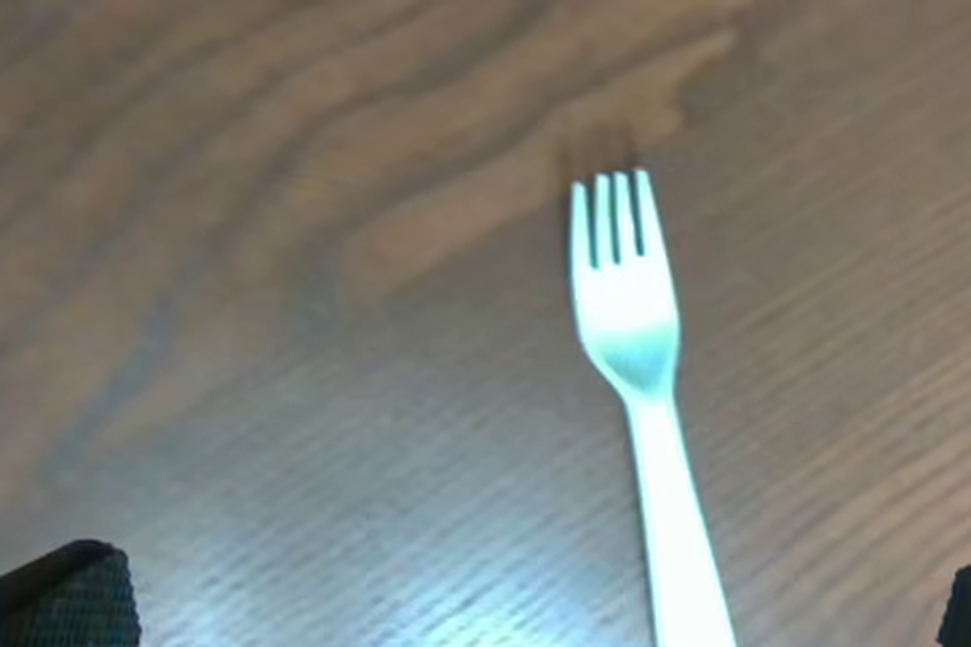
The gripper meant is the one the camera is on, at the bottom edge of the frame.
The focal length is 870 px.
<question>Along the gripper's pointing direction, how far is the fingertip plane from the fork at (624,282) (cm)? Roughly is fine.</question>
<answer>13</answer>
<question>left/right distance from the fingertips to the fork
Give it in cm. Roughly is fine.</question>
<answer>right by 2</answer>
